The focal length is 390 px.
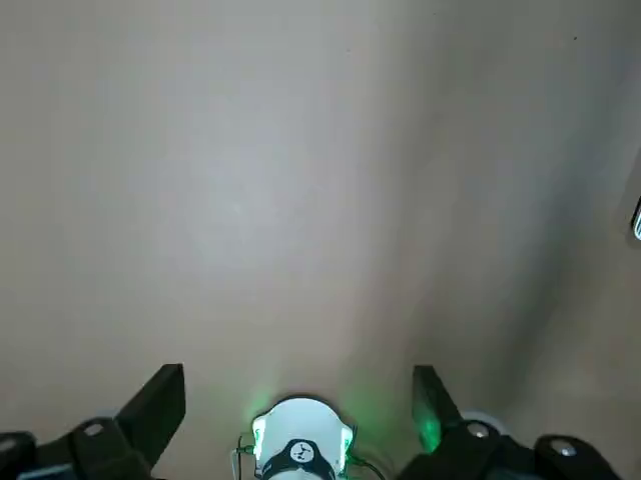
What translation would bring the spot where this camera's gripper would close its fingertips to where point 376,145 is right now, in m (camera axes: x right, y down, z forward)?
(0.086, -0.196, 0.408)

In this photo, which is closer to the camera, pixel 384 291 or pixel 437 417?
pixel 437 417

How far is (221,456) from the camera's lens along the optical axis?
2.516 ft

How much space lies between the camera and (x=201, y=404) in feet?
2.383

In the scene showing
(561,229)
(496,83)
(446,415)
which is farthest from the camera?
(561,229)

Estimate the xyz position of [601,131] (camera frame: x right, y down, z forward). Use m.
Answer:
(0.400, -0.164, 0.551)

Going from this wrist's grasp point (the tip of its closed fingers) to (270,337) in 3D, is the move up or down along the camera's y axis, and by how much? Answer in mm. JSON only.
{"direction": "down", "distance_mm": 109}

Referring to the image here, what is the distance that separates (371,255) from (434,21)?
339 mm

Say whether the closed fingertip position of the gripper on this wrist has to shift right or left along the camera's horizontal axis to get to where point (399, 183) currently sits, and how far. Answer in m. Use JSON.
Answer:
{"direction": "right", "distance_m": 0.123}

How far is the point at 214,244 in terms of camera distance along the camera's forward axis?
2.035 ft

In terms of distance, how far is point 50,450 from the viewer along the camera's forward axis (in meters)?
0.097

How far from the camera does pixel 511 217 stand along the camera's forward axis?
0.595 m

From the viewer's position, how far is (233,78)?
53.8cm

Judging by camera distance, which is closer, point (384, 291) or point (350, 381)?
point (384, 291)

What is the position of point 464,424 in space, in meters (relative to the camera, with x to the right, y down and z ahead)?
(0.037, 0.047, 0.100)

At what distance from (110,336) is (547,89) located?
2.614 ft

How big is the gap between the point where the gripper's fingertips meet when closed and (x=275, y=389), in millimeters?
599

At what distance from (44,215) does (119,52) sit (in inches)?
11.16

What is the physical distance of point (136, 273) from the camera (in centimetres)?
64.0

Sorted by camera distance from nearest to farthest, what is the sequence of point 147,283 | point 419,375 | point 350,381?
1. point 419,375
2. point 147,283
3. point 350,381

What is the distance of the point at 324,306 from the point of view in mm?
652

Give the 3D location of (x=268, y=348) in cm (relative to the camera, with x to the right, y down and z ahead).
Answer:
(-9.3, 18.1, 68.2)

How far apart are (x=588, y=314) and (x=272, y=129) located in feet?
1.961

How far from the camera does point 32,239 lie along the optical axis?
62.4 cm

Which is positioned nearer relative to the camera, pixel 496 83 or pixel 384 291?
pixel 496 83

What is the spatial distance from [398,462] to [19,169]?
0.838m

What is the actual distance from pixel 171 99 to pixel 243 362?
448mm
